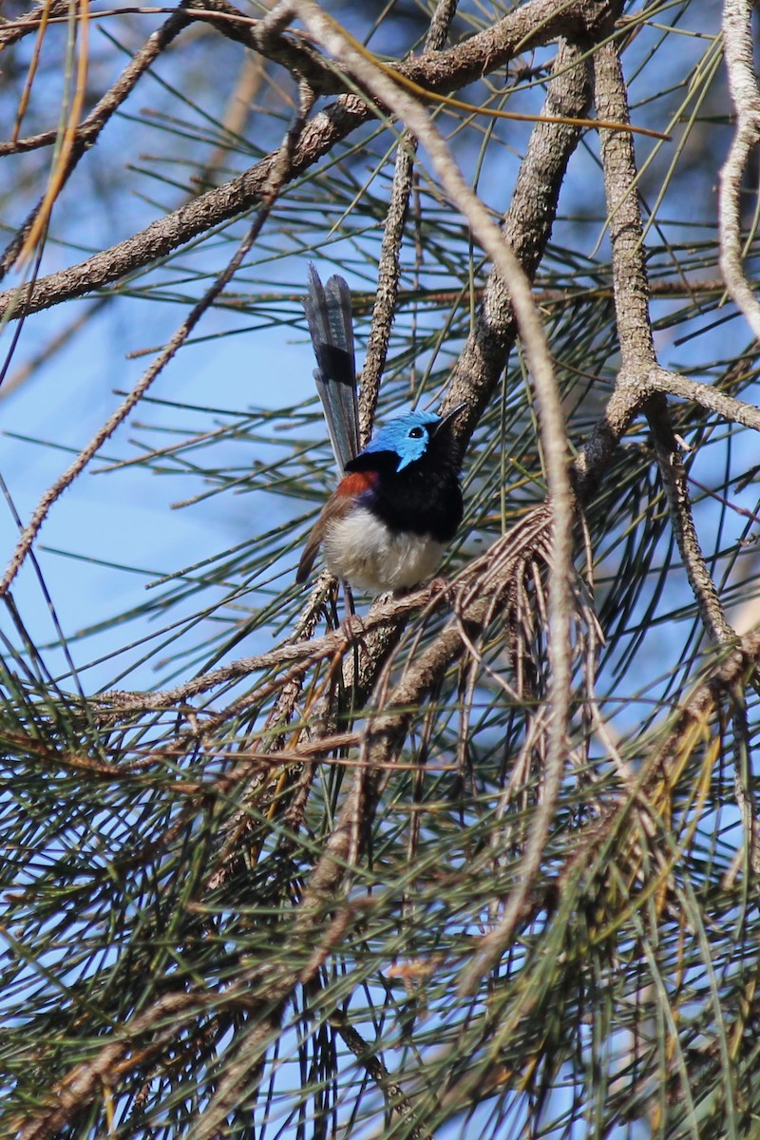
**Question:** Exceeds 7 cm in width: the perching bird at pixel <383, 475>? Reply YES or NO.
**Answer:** NO

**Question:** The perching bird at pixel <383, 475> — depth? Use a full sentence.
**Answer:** Measured from the camera, the perching bird at pixel <383, 475> is 60.2 cm away.

